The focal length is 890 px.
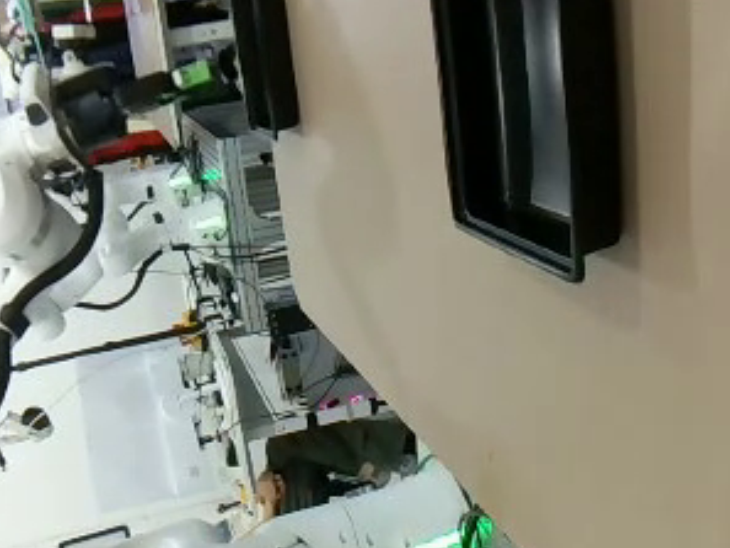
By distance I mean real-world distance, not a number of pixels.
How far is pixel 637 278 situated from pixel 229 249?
2306 mm

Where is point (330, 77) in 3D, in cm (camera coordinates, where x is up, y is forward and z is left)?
(17.8, 79.3, 3.1)

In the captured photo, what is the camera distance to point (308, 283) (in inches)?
41.45

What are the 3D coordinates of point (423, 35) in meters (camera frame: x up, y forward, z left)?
(0.155, 0.565, -0.038)

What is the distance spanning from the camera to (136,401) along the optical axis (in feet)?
9.28

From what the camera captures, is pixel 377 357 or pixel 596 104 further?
pixel 377 357

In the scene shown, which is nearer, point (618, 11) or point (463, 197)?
point (618, 11)

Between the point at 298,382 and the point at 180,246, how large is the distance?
0.89 metres

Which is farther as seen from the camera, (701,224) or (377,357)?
(377,357)

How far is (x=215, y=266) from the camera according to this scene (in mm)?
2849

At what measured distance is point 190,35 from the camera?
2488 mm

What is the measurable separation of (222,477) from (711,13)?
8.586 feet

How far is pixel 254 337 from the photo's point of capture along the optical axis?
3.08 metres

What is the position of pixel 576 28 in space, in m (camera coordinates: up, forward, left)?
(0.103, 0.354, -0.086)

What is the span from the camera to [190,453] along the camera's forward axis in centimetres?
275.2

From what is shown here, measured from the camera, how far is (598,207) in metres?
0.38

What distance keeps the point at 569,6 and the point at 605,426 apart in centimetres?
20.8

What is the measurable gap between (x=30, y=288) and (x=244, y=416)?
1.78m

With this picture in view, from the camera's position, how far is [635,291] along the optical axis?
1.270 ft

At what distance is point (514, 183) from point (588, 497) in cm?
17.5

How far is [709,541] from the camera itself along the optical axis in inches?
13.97

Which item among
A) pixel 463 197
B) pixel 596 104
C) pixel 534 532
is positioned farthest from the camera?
pixel 534 532

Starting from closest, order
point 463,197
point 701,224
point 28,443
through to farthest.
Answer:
point 701,224
point 463,197
point 28,443
